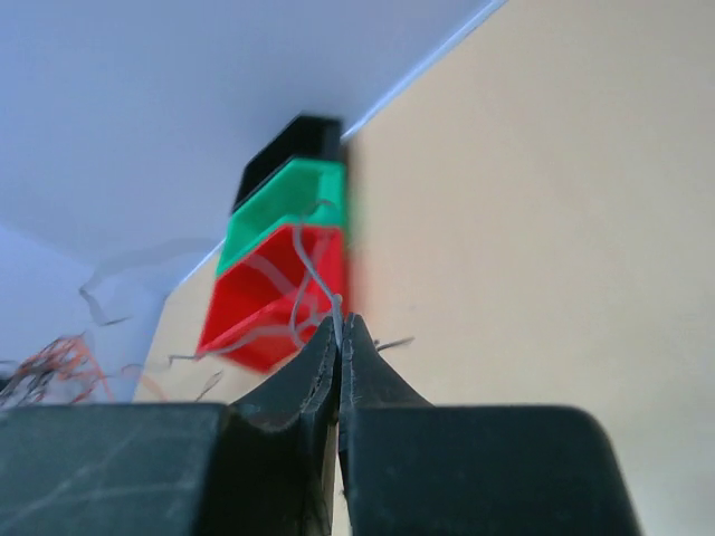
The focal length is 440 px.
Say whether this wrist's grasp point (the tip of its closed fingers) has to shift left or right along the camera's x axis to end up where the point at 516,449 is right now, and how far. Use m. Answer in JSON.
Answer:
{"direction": "right", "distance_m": 0.017}

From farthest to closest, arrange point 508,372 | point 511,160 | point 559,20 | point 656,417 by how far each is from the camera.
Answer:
point 559,20
point 511,160
point 508,372
point 656,417

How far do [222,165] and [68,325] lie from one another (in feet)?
1.435

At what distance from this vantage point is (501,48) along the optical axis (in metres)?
0.501

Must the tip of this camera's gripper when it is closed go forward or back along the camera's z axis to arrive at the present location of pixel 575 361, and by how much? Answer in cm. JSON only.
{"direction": "forward", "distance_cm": 12.2}

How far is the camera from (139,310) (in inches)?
37.69

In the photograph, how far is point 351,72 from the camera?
63.6cm

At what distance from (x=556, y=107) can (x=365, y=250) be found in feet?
0.768

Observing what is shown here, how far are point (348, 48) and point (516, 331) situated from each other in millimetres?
480

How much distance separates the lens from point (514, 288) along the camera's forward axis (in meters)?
0.330

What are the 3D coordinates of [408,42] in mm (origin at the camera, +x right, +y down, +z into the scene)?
(67, -316, 608)

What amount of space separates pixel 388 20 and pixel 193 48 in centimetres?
26.9

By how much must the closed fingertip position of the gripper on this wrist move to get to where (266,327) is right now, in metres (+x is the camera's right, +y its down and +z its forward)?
(-0.089, 0.038, 0.299)

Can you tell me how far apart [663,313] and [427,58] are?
496mm

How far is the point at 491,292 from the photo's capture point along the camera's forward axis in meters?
0.343

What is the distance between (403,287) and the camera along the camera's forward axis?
42.1 cm

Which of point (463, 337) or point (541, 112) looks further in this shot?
point (541, 112)

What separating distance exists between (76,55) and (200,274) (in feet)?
1.344

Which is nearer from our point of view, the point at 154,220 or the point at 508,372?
the point at 508,372

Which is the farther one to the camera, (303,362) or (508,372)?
(508,372)

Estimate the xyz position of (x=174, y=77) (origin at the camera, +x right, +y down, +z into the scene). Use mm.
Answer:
(-268, -281, 635)

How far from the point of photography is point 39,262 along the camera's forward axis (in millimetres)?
849

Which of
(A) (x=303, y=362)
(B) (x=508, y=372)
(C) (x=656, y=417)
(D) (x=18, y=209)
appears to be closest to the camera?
(A) (x=303, y=362)

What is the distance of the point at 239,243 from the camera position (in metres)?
0.614

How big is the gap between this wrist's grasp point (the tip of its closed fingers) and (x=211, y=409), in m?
0.115

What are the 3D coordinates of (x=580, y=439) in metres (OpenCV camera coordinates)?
(0.016, 0.012, 0.032)

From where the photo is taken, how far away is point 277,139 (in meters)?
0.679
